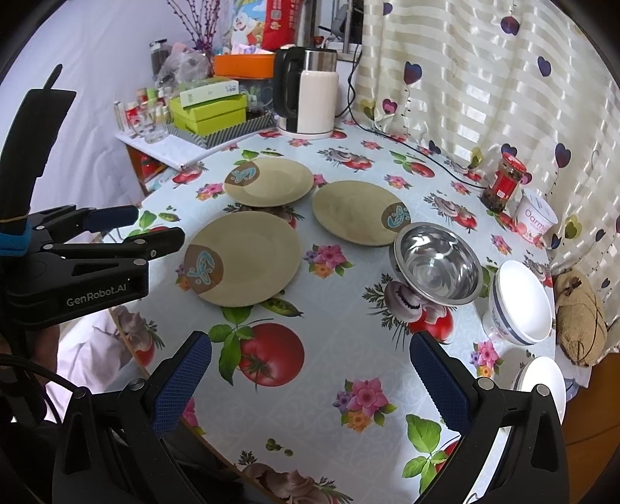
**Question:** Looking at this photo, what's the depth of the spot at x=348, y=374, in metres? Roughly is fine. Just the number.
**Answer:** 0.21

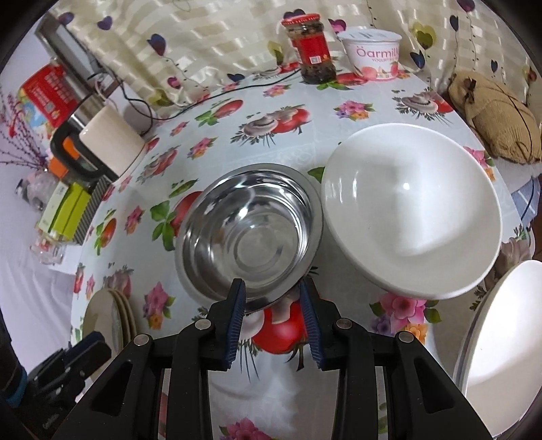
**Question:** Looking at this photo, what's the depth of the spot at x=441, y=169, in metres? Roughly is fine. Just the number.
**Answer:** 0.10

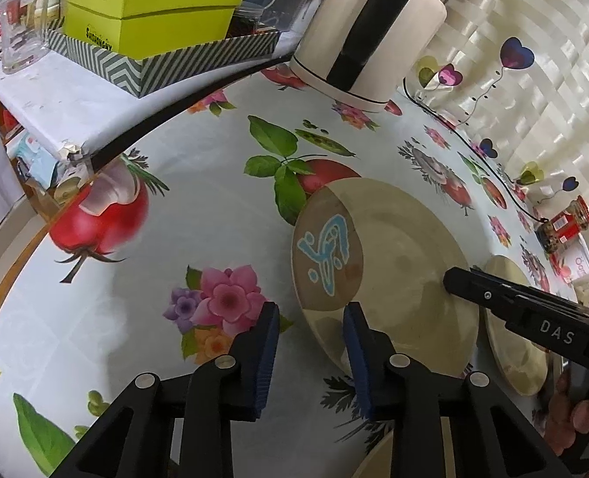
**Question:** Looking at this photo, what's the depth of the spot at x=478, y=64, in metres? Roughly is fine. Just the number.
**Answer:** 0.32

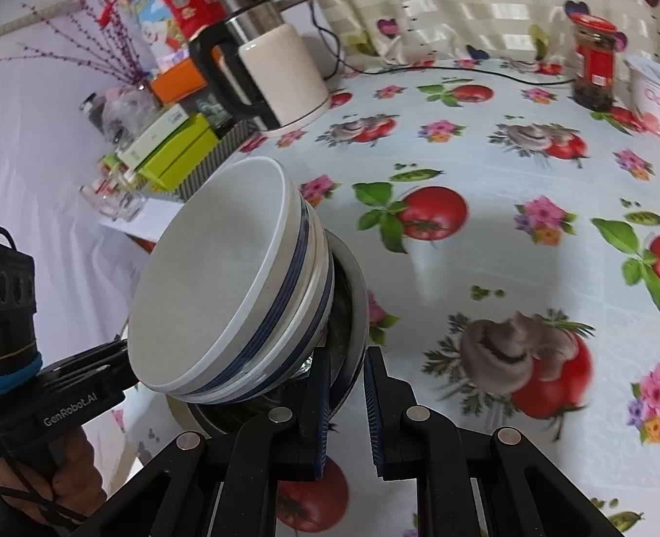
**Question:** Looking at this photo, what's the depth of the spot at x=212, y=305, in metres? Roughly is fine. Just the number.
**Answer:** 0.15

